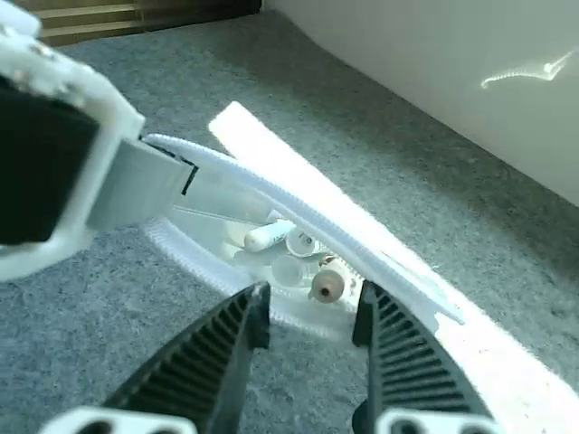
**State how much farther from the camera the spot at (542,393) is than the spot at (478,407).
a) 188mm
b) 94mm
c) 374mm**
a) 188mm

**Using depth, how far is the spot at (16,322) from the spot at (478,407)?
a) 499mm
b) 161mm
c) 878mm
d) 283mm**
d) 283mm

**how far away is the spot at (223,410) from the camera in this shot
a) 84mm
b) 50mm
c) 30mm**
a) 84mm

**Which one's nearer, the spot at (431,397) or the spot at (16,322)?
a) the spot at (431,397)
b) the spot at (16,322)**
a) the spot at (431,397)

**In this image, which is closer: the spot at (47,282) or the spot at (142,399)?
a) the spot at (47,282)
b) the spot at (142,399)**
b) the spot at (142,399)

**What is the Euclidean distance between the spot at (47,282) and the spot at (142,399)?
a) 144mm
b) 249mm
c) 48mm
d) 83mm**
b) 249mm

